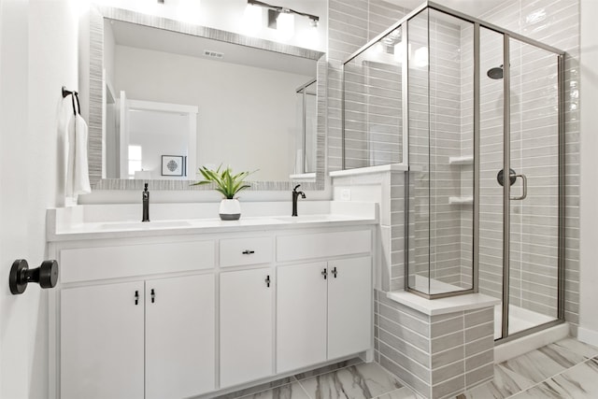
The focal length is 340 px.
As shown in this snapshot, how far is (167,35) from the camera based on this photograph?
213cm

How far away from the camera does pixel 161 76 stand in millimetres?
2115

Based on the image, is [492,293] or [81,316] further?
[492,293]

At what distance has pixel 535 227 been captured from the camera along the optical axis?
2451 mm

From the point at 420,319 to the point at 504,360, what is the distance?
0.82m

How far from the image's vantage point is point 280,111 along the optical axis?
2.48 metres

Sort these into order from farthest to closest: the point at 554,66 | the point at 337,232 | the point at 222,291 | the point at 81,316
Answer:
the point at 554,66 > the point at 337,232 > the point at 222,291 > the point at 81,316

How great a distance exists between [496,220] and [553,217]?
2.37 feet

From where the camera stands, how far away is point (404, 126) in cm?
211

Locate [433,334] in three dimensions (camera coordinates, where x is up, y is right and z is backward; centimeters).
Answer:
(-71, 70, -176)

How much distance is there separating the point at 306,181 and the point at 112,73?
4.73 feet

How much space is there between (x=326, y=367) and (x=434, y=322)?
2.50 ft

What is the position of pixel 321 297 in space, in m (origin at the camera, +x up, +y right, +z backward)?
(-0.59, 0.14, -2.01)

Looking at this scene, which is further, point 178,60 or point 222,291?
point 178,60

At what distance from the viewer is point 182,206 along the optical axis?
2.17m

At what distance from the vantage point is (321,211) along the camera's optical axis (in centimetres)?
265

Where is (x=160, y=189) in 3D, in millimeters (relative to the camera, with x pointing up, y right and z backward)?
(65, -880, -2131)

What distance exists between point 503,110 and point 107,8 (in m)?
2.55

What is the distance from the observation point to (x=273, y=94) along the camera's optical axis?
245 centimetres

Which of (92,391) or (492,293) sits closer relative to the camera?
(92,391)

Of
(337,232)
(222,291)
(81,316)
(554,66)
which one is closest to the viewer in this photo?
(81,316)

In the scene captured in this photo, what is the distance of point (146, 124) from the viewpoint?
6.84 feet

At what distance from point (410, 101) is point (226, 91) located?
1217 mm
